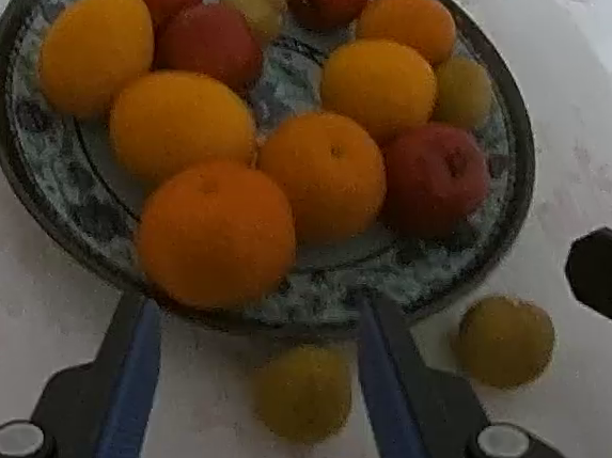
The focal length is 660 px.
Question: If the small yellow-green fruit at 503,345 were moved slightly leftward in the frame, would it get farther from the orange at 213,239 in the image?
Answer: no

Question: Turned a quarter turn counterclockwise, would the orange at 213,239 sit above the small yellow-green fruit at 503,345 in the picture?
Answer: no

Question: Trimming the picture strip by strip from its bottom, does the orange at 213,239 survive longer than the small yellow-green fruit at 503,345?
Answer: yes

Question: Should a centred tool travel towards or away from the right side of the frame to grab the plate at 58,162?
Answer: away from

